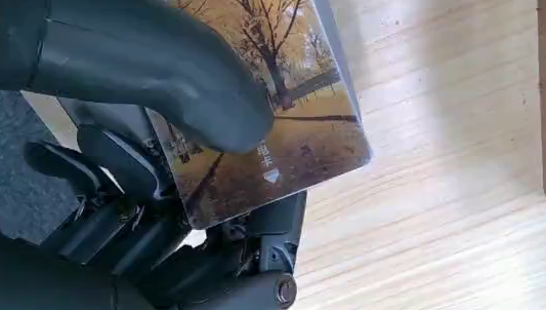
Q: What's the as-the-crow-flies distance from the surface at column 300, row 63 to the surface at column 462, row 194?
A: 13.5cm.
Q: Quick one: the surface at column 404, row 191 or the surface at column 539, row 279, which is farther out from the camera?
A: The surface at column 539, row 279.
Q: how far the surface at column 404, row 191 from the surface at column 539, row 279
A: 12.3cm.
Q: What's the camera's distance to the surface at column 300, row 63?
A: 12.4cm.
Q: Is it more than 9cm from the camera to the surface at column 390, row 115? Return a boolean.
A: True
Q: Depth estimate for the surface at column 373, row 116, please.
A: 18.9cm.
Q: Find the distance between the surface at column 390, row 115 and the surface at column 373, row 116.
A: 0.8cm.
